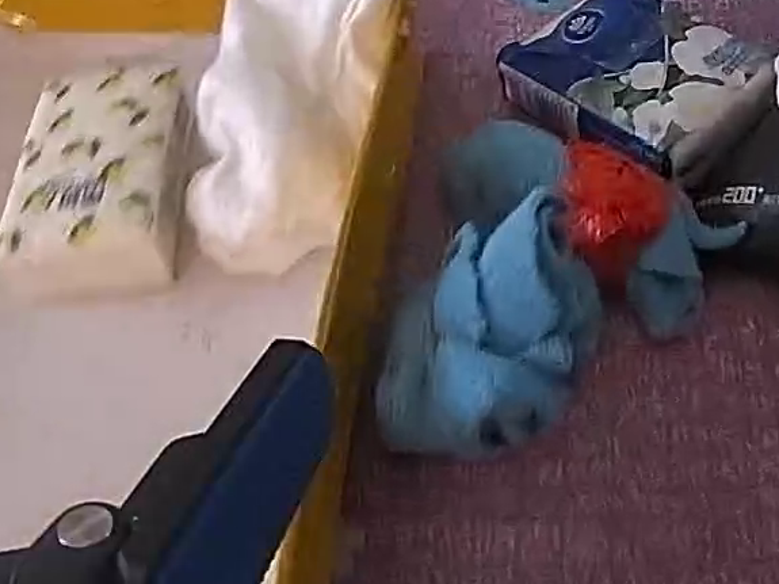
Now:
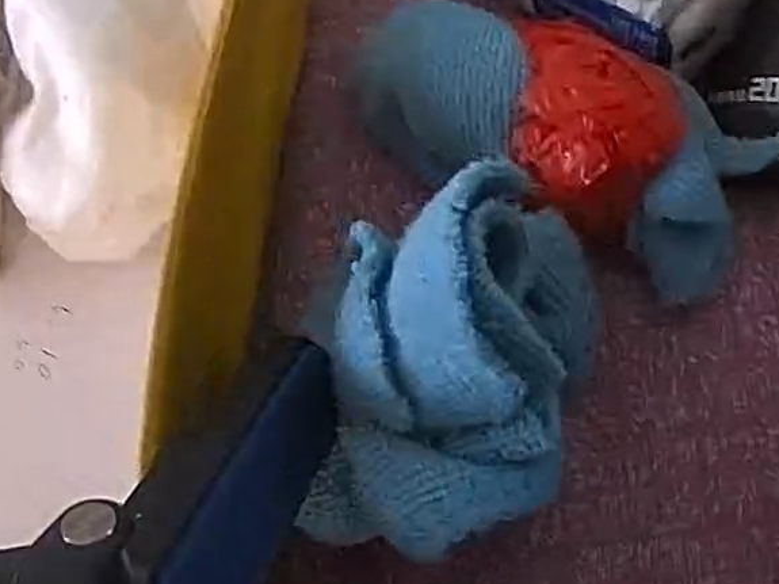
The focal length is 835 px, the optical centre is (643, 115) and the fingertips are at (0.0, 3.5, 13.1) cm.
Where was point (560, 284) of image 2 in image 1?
[573, 292]
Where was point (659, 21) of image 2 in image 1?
[662, 146]
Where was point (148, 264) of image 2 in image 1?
[296, 279]
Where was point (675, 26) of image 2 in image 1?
[674, 150]
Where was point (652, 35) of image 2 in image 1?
[657, 156]
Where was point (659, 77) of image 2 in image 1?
[658, 181]
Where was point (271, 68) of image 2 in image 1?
[395, 156]
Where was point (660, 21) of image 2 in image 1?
[663, 146]
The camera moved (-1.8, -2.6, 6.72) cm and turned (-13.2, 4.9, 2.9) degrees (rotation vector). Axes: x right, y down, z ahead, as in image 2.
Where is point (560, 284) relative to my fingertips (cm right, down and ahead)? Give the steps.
Same point in image 1: (573, 292)
Lens distortion: small
With the camera's turn undone = (573, 292) rotated by (13.2, -4.9, -2.9) degrees = (507, 103)
Parallax in y = 103 - 284 = -181 px
Pixels from centre = 103 - 115 = -12 px
Depth = (focal length × move down - pixels from centre × move ahead) / parallax = (835 × (-2.6) - (-12) × 6.72) / (-181) = (-2171 - (-80.64)) / (-181) = -2090.36 / (-181) = 11.5 cm
Right of the camera = (x - centre x) × depth / focal length = (560 - 643) × 11.5 / 835 = -1.1 cm
Down from the camera = (y - centre y) × depth / focal length = (284 - 115) × 11.5 / 835 = 2.3 cm
Offset = (right, down, depth) - fingertips = (-1.1, 2.3, 11.5) - (0.0, 3.5, 13.1) = (-1.1, -1.2, -1.6) cm
Between the fingers? maybe
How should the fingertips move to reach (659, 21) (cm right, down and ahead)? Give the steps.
Same point in image 1: (662, 146)
Lens distortion: small
With the camera's turn undone = (662, 146) rotated by (13.2, -4.9, -2.9) degrees = (587, -48)
Parallax in x = 587 - 659 = -72 px
Pixels from centre = 587 - 643 = -56 px
Depth = (focal length × move right - pixels from centre × move ahead) / parallax = (835 × (-1.8) - (-56) × 6.72) / (-72) = (-1503 - (-376.32)) / (-72) = -1126.68 / (-72) = 15.6 cm
Right of the camera = (x - centre x) × depth / focal length = (659 - 643) × 15.6 / 835 = 0.3 cm
Down from the camera = (y - centre y) × depth / focal length = (21 - 115) × 15.6 / 835 = -1.8 cm
Offset = (right, down, depth) - fingertips = (0.3, -1.8, 15.6) - (0.0, 3.5, 13.1) = (0.3, -5.3, 2.5) cm
Between the fingers? no
